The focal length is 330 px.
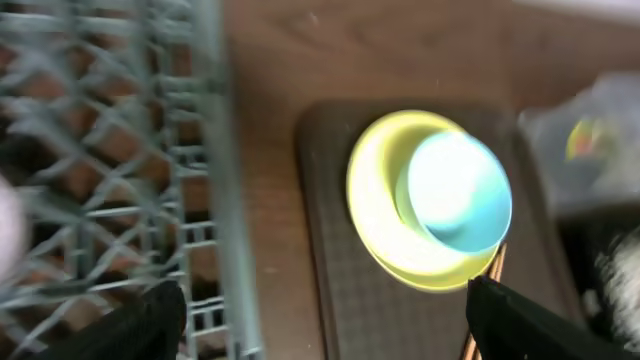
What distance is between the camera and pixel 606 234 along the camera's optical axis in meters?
0.422

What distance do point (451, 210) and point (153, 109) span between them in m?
0.315

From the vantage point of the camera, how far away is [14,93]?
0.260m

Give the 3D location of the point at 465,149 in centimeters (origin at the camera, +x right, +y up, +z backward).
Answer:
(15.2, 3.3, -34.4)

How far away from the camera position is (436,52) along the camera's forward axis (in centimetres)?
42.5

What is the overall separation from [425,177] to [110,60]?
1.068ft

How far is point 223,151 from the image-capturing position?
0.287 m

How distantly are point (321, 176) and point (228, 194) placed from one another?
9.4 cm

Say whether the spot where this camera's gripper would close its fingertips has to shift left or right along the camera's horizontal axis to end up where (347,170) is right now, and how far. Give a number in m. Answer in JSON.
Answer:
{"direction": "right", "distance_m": 0.027}

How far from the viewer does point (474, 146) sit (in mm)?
336

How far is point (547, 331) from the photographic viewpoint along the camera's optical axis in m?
0.063

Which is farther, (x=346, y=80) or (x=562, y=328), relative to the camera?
(x=346, y=80)

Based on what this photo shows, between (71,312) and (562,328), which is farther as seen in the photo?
(71,312)

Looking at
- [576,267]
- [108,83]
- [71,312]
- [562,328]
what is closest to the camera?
[562,328]

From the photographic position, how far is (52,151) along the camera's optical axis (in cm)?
25.7

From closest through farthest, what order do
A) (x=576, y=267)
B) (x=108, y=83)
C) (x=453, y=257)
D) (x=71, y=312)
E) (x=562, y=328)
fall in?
(x=562, y=328) < (x=71, y=312) < (x=108, y=83) < (x=453, y=257) < (x=576, y=267)

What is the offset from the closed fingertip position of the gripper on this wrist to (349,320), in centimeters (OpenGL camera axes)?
(2.6, -9.5, -20.4)

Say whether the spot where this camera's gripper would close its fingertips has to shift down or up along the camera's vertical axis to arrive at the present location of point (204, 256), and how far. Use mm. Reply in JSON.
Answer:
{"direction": "down", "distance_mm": 30}

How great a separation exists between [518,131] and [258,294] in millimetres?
377

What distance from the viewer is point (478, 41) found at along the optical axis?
45.5 centimetres

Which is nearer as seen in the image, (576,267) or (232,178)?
(232,178)

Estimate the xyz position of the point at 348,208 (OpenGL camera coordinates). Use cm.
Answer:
(2.6, -2.8, -32.8)

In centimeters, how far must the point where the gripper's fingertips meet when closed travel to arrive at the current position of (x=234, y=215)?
19.8

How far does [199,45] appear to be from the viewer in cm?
30.9

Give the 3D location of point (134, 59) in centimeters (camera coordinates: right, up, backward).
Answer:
(-17.1, 11.0, -29.3)

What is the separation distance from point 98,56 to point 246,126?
5.50 inches

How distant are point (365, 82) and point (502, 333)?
1.113ft
